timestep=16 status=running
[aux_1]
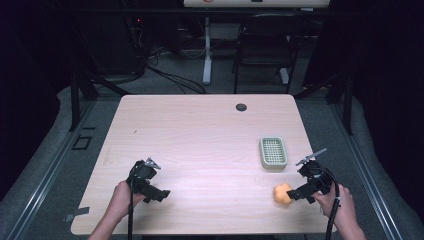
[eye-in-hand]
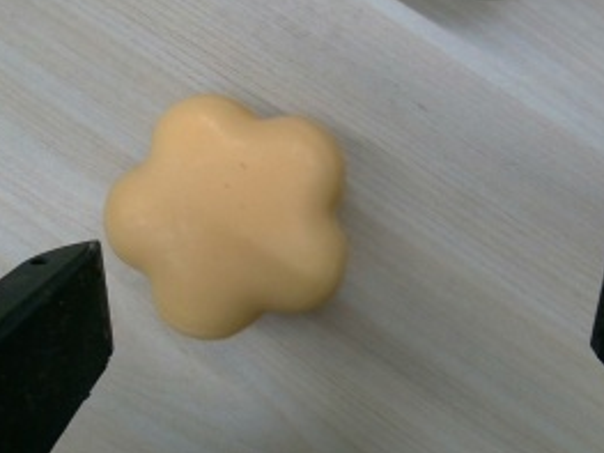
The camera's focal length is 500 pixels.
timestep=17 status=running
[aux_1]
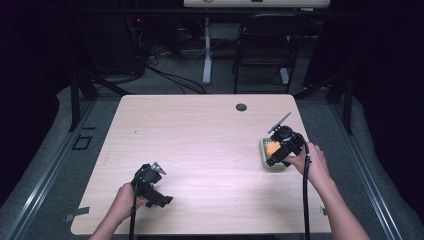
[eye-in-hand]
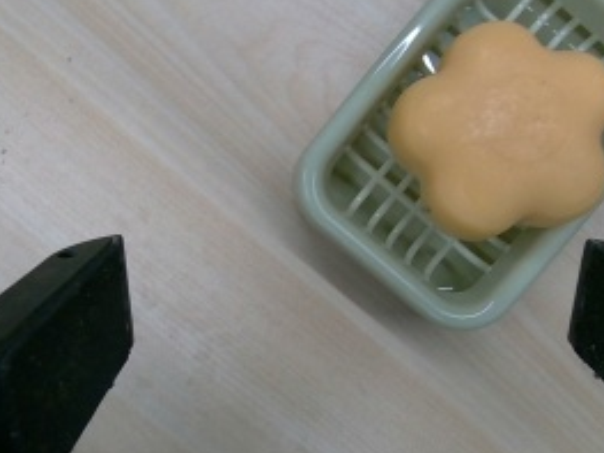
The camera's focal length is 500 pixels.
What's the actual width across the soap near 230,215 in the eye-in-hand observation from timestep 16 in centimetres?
Probably around 6.2cm.
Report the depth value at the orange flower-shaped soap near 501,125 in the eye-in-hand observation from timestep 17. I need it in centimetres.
About 14.1cm.
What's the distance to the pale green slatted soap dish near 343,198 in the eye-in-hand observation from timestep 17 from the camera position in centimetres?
Looks like 17.8cm.
